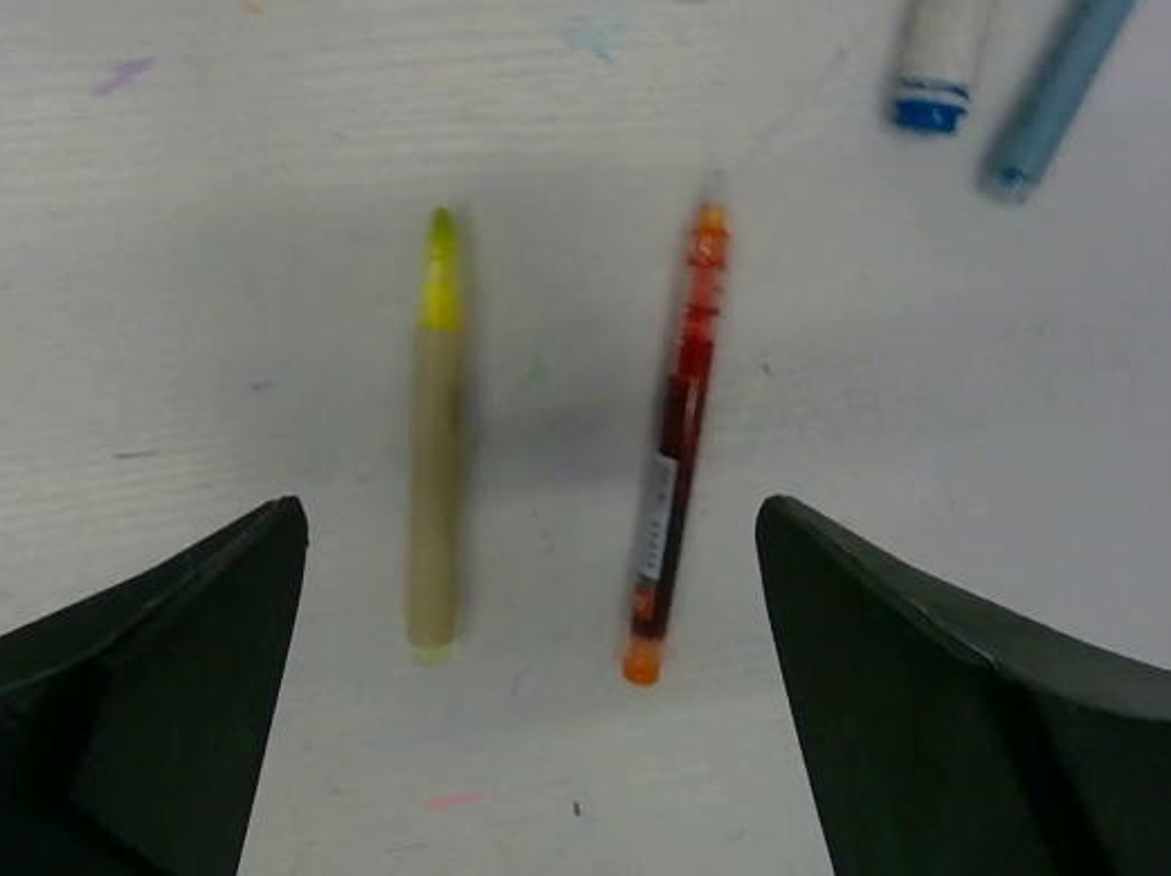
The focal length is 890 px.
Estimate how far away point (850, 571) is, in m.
0.109
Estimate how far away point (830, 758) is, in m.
0.114
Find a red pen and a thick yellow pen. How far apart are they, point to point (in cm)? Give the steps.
Red pen: at (666, 499), depth ~ 20.8 cm
Thick yellow pen: at (437, 405), depth ~ 20.3 cm
Gap in the image plane ~ 5.8 cm
Depth gap = 20.8 - 20.3 = 0.5 cm
Total distance = sqrt(gap in the image plane**2 + depth gap**2) = sqrt(5.8**2 + 0.5**2) = 5.8 cm
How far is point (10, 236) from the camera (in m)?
0.191
